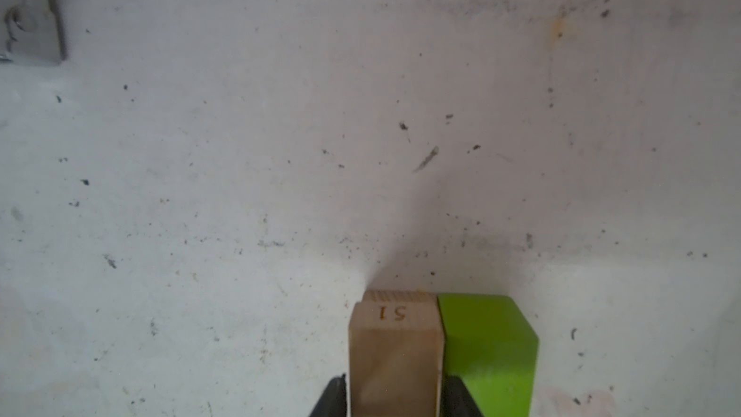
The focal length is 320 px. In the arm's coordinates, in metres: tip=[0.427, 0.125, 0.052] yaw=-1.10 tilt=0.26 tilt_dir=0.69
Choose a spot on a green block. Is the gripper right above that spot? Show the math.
Green block: pixel (489, 336)
Spot straight below the gripper: (391, 395)
Error right in the picture ≈ 0.030 m
Error up in the picture ≈ 0.011 m
Picture right, in the arm's axes = (cos(yaw), sin(yaw)) = (cos(-1.10), sin(-1.10)) = (0.454, -0.891)
Picture up, in the arm's axes = (-sin(yaw), cos(yaw)) = (0.891, 0.454)
Move = error right × picture right + error up × picture up = 0.030 × (0.454, -0.891) + 0.011 × (0.891, 0.454) = (0.023, -0.022) m
Target = tip + move = (0.427, 0.125) + (0.023, -0.022) = (0.450, 0.103) m
Distance to move = √(0.023² + (-0.022)²) = 0.032 m
Lined up (within 0.02 m)? 0.032 ≥ 0.02, so no
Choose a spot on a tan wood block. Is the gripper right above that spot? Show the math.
Tan wood block: pixel (395, 330)
Spot straight below the gripper: (391, 395)
Error right in the picture ≈ 0.002 m
Error up in the picture ≈ 0.025 m
Picture right, in the arm's axes = (cos(yaw), sin(yaw)) = (cos(-1.10), sin(-1.10)) = (0.454, -0.891)
Picture up, in the arm's axes = (-sin(yaw), cos(yaw)) = (0.891, 0.454)
Move = error right × picture right + error up × picture up = 0.002 × (0.454, -0.891) + 0.025 × (0.891, 0.454) = (0.023, 0.010) m
Target = tip + move = (0.427, 0.125) + (0.023, 0.010) = (0.450, 0.135) m
Distance to move = √(0.023² + 0.010²) = 0.025 m
Lined up (within 0.02 m)? 0.025 ≥ 0.02, so no
